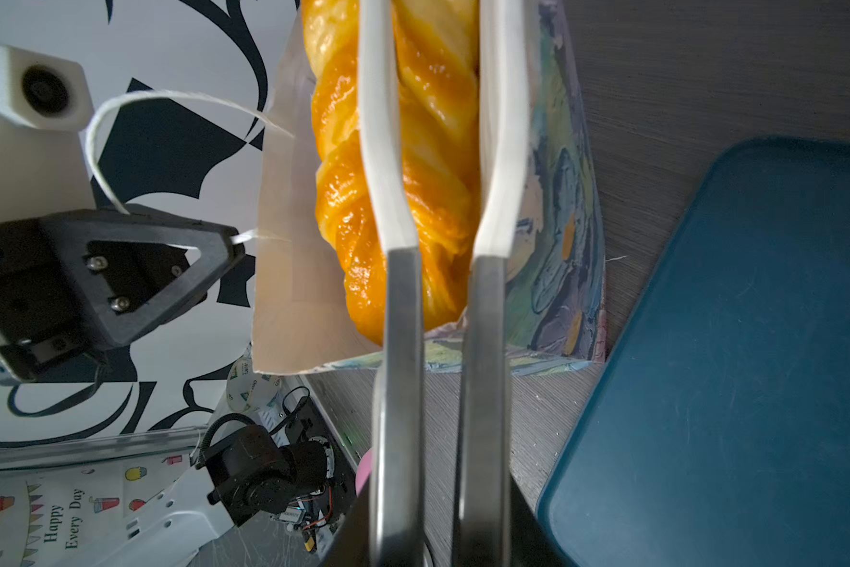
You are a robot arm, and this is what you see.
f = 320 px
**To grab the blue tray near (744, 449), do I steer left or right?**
My answer: right.

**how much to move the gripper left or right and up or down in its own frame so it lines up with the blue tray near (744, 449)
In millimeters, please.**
Shift 223 mm to the right and 119 mm down.

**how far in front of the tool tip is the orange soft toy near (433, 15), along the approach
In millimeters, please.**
Looks like 50 mm.

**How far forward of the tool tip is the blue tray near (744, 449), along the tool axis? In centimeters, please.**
Still 9.4 cm.

